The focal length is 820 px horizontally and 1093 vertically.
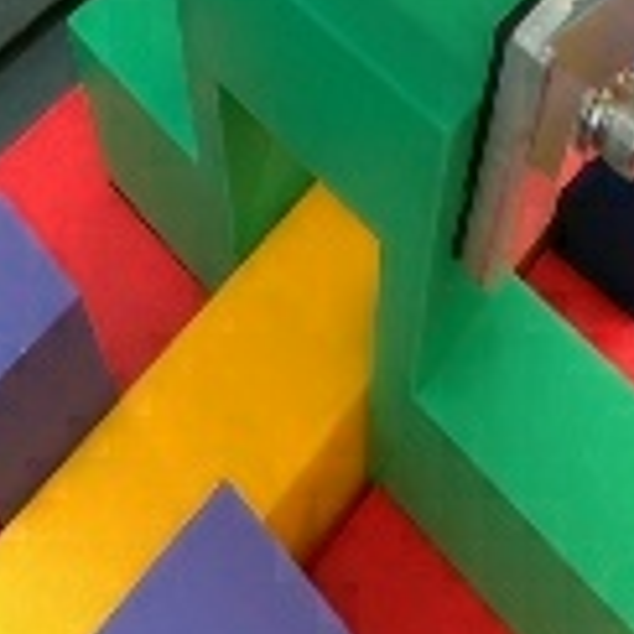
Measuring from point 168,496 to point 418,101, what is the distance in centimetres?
8.2

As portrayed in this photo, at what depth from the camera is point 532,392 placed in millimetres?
157

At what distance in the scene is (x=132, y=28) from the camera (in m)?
0.198

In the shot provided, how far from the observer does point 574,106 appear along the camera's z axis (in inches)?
4.25

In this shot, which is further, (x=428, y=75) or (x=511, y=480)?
(x=511, y=480)

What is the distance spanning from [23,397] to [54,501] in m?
0.020

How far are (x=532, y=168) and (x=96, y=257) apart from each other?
5.55 inches

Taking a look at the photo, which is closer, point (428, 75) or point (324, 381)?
point (428, 75)

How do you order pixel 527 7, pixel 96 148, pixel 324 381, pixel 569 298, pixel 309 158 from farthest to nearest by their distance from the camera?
1. pixel 96 148
2. pixel 569 298
3. pixel 324 381
4. pixel 309 158
5. pixel 527 7

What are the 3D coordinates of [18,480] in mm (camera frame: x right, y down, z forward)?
(-60, 25, 163)

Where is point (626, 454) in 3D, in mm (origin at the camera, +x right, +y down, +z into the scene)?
(57, 19, 152)

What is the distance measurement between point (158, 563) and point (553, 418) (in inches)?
2.99

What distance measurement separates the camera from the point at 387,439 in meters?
0.175

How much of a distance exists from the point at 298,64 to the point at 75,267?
11.4 cm

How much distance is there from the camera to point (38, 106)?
1.067 ft

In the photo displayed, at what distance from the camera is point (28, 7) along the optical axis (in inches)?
13.29

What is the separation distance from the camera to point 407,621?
0.177 m

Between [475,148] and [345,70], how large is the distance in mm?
21

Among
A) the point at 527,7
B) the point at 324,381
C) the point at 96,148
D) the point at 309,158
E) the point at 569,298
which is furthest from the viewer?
the point at 96,148

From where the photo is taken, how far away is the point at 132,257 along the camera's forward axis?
0.727ft

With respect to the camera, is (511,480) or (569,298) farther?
(569,298)

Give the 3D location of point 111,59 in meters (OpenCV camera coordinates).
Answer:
(-0.050, -0.047, 0.193)

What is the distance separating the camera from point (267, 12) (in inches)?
5.02
